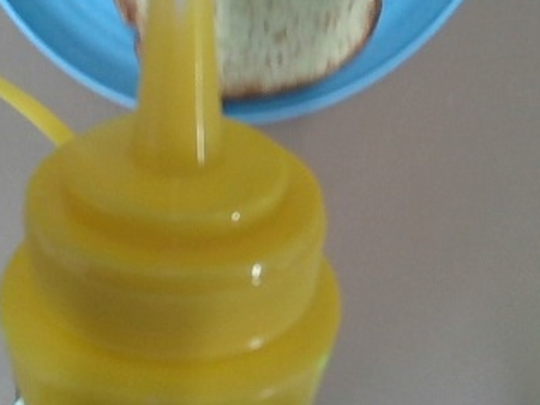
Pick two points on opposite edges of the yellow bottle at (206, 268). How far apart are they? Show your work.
Actual size ≈ 4.8 cm
Opposite edges: (0, 307), (322, 247)
Size in the image = √((322 − 0)² + (307 − 247)²) = 328 px
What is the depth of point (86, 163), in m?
0.10
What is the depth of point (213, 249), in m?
0.09
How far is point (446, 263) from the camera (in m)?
0.41
